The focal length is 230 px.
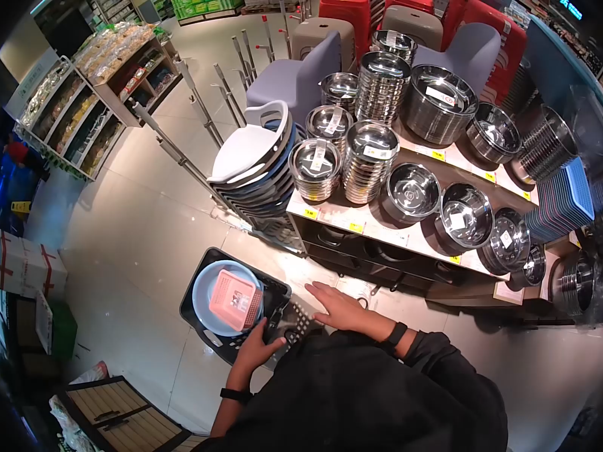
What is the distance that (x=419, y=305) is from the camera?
120.9 centimetres

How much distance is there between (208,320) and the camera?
0.867 m

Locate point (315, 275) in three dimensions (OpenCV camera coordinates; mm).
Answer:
(81, 300, 1382)

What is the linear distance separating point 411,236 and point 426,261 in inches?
10.31

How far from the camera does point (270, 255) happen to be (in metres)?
1.417

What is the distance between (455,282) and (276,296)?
0.957 m

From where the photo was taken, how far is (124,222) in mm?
2060

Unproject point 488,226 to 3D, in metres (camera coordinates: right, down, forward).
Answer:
(0.536, 0.005, 0.503)

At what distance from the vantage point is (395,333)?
0.392 m

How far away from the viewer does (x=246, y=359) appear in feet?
1.404

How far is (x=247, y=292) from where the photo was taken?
901mm

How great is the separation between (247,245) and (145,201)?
1554mm

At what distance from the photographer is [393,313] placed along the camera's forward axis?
46.28 inches

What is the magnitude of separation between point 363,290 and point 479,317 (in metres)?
0.889

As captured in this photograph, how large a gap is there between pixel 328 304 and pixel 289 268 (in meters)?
0.929

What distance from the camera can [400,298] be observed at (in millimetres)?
1238

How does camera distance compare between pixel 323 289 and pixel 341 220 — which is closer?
pixel 323 289

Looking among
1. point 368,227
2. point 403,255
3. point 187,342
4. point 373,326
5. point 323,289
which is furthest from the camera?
point 187,342

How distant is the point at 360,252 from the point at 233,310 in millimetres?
641

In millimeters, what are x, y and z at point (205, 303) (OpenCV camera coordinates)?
(-427, 344, 921)

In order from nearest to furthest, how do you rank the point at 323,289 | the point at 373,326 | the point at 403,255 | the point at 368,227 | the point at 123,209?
the point at 373,326
the point at 323,289
the point at 368,227
the point at 403,255
the point at 123,209

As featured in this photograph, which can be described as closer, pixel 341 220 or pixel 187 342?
pixel 341 220

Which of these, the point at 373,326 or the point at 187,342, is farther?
the point at 187,342
